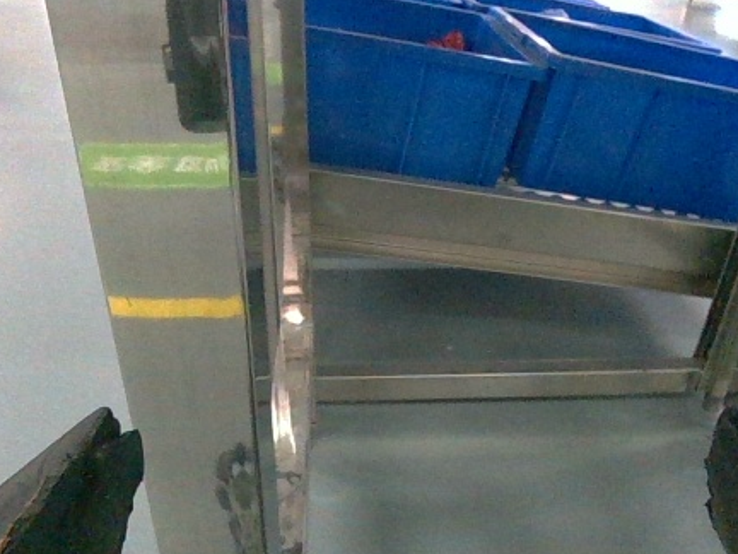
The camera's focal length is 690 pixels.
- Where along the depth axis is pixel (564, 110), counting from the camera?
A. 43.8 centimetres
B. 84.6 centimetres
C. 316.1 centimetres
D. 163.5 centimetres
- B
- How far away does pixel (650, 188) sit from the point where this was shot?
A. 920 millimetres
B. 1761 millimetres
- A
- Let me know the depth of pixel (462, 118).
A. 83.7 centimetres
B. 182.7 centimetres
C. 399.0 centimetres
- A
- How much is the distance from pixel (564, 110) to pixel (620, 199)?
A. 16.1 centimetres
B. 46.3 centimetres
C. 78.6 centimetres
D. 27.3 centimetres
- A
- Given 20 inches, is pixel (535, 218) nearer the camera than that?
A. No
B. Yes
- A
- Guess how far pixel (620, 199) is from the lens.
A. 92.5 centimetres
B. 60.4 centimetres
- A
